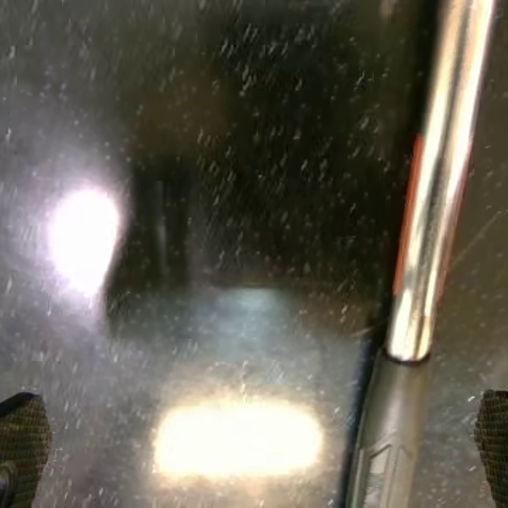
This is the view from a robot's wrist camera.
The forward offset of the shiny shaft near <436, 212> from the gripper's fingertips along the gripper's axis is 1.9 centimetres.
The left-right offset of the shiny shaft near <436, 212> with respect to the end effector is 3.6 centimetres to the right.
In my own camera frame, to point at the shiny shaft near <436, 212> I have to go up.
